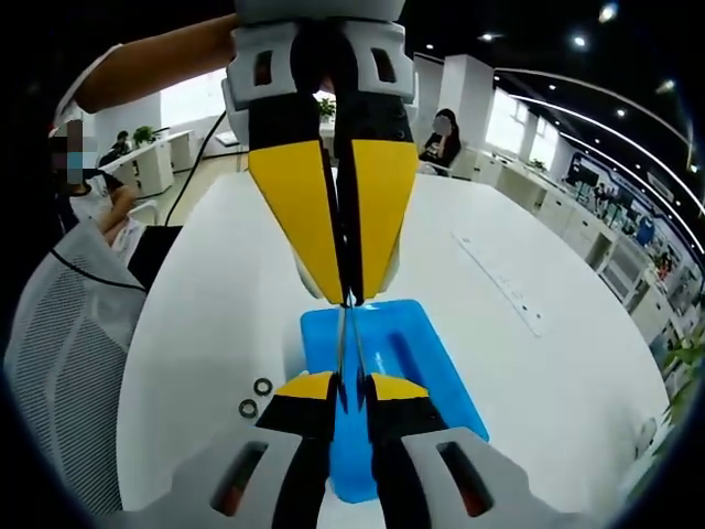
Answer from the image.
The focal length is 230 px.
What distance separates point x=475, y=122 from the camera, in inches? 130.3 inches.
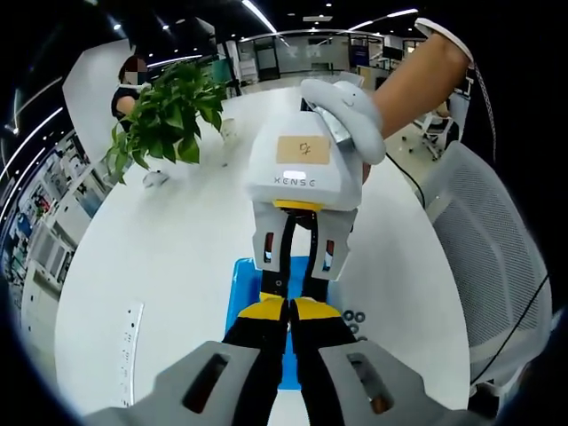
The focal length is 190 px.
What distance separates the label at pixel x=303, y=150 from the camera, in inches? 3.3 inches.
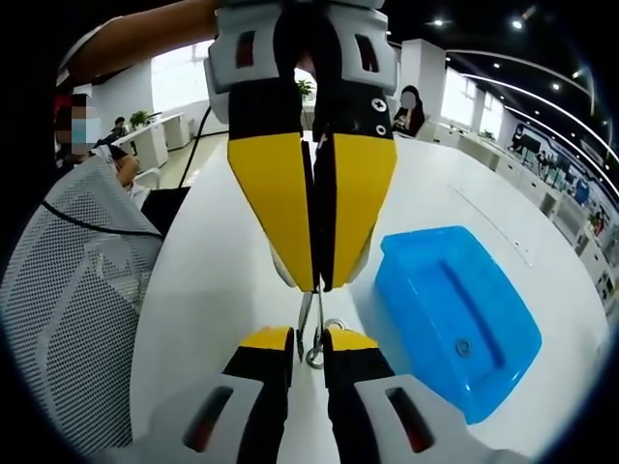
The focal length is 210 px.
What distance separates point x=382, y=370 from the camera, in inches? 2.5 inches.
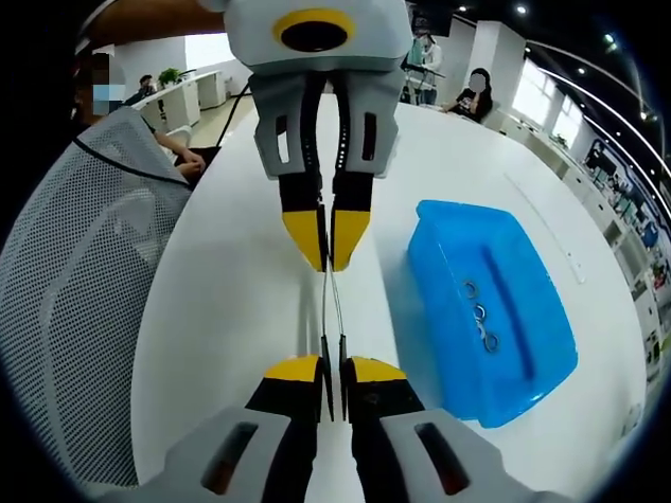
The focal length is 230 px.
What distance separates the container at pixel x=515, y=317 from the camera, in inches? 6.2 inches.
